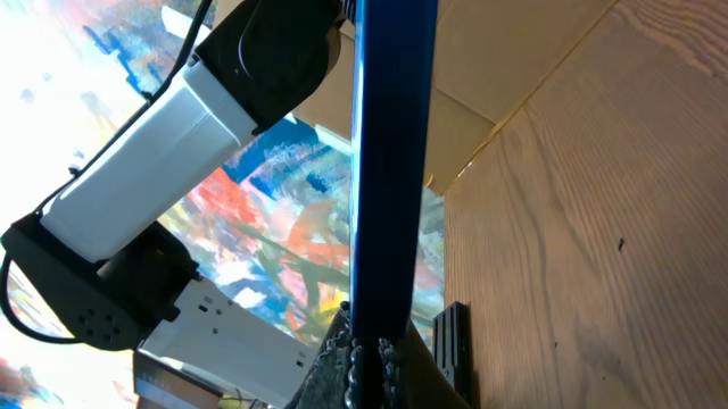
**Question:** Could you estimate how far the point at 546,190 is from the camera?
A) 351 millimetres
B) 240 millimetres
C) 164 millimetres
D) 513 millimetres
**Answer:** D) 513 millimetres

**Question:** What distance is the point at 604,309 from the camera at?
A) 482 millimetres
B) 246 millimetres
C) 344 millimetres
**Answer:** C) 344 millimetres

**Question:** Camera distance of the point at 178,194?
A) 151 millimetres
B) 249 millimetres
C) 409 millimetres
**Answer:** B) 249 millimetres

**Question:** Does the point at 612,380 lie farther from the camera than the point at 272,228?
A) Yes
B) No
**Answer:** B) No

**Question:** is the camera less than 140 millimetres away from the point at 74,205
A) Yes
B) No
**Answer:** B) No

